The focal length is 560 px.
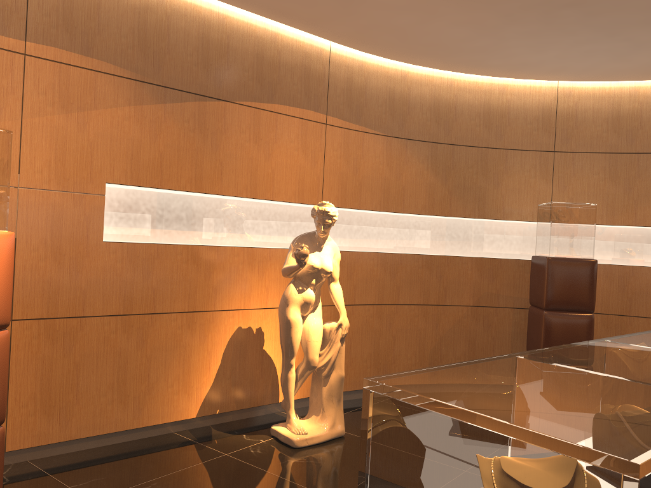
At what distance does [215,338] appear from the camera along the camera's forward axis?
448 cm

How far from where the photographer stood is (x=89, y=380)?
3.86 m

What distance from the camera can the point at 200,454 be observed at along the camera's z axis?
3942mm

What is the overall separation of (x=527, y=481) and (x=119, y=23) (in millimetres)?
3916

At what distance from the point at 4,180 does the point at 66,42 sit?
4.41 feet

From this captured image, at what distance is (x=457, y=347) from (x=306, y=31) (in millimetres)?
3444

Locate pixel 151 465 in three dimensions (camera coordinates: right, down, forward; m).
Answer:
(-1.14, 1.46, 3.70)

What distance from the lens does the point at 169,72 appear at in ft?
13.6

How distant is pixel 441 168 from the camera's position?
5793mm

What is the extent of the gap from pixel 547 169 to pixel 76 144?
454 centimetres

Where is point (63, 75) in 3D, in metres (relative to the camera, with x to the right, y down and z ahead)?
(-1.70, -1.10, 3.67)

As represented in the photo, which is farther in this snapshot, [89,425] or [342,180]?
[342,180]

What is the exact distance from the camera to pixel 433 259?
5790 mm

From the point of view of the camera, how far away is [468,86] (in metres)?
5.85

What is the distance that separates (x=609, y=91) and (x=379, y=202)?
269 cm

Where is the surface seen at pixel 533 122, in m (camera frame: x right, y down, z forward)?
(2.18, -1.27, 5.92)

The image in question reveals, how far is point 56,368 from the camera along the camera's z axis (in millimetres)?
3713

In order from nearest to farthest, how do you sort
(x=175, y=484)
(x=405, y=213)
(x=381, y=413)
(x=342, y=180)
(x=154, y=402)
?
(x=381, y=413), (x=175, y=484), (x=154, y=402), (x=342, y=180), (x=405, y=213)

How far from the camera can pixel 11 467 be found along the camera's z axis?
11.7 feet

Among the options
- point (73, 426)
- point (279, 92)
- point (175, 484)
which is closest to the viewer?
point (175, 484)

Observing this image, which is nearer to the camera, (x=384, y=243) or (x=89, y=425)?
(x=89, y=425)

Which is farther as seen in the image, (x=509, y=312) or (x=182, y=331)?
(x=509, y=312)

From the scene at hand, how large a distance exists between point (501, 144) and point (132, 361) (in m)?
4.18
